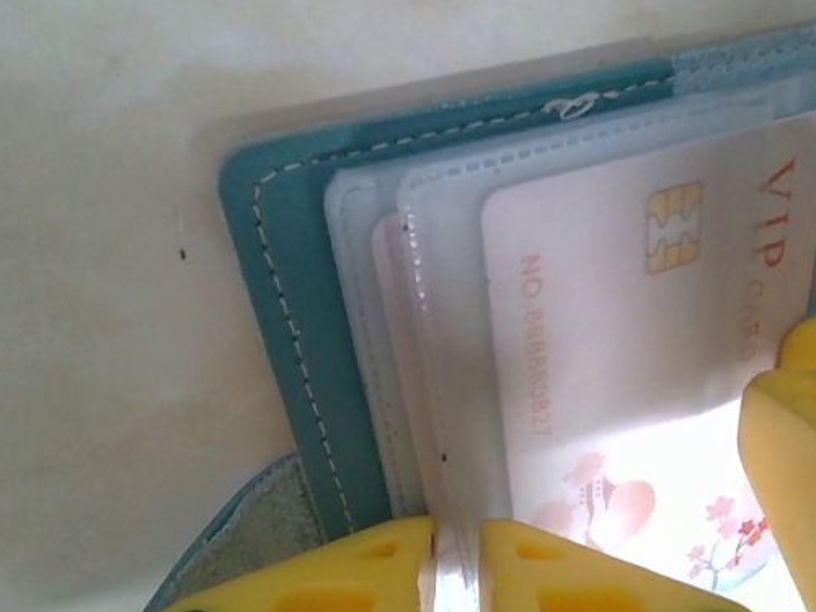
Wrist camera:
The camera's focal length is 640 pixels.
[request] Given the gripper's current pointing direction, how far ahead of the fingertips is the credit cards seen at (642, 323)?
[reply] 0.5 in
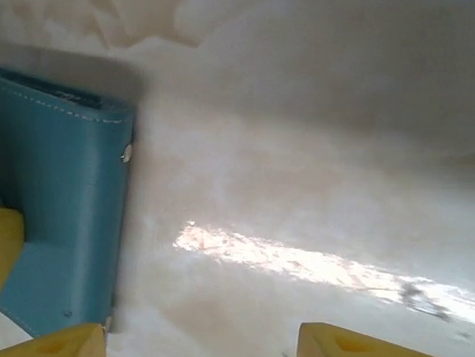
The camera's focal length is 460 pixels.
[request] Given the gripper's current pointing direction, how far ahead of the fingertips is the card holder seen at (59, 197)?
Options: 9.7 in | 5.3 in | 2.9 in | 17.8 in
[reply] 2.9 in
